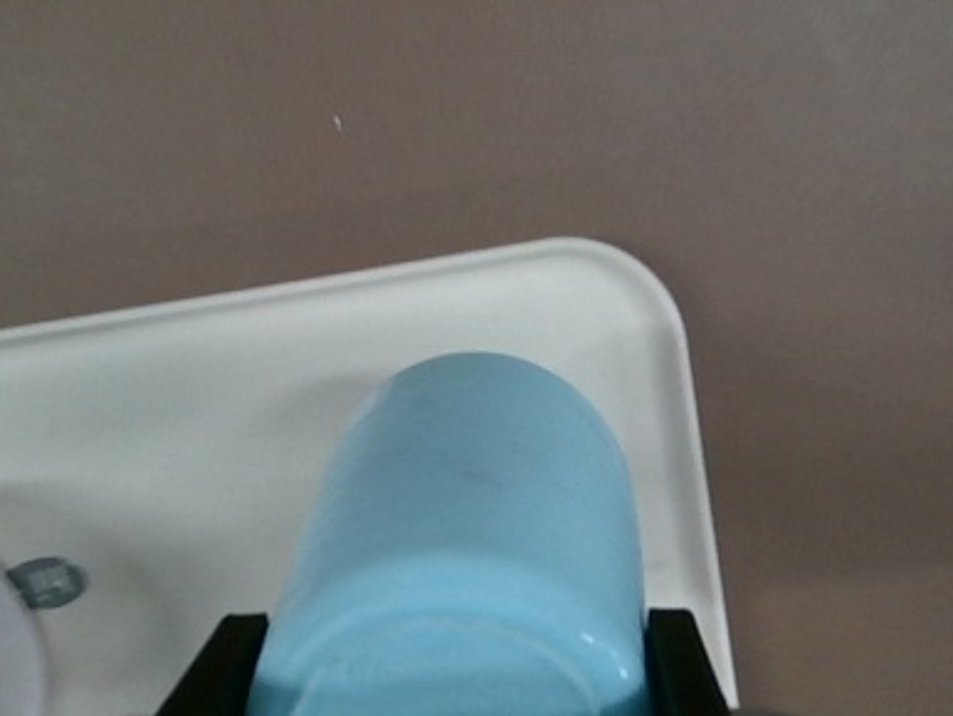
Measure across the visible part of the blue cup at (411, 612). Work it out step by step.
Real size: about 5.3 cm
Opposite edges: (275, 612), (645, 612)
Apparent size = 645 - 275 = 370 px
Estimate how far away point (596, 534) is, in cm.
15.0
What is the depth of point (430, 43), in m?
0.273
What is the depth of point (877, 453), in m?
0.287
